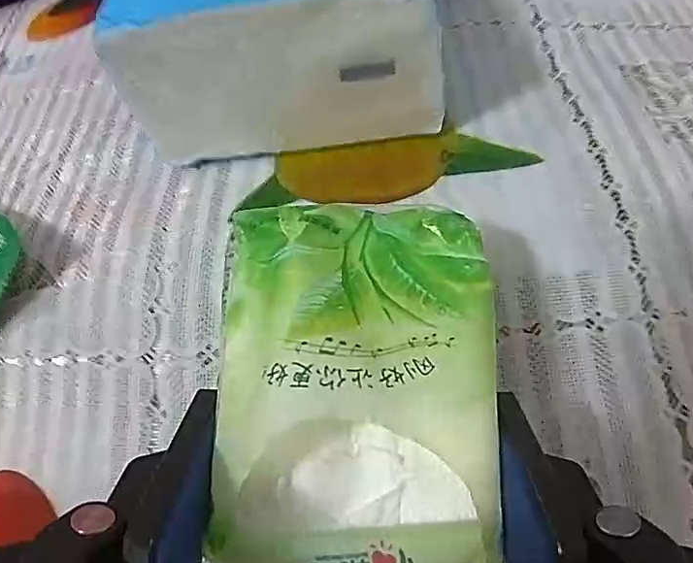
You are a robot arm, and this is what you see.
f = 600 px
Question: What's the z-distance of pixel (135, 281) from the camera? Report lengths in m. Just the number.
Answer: 0.159

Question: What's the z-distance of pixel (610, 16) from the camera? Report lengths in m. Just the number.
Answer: 0.197

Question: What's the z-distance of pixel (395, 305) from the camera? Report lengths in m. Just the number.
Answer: 0.114

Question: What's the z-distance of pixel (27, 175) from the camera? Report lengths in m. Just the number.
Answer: 0.190

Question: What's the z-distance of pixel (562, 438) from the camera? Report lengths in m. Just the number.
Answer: 0.124

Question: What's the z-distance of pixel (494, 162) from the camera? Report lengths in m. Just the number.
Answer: 0.166

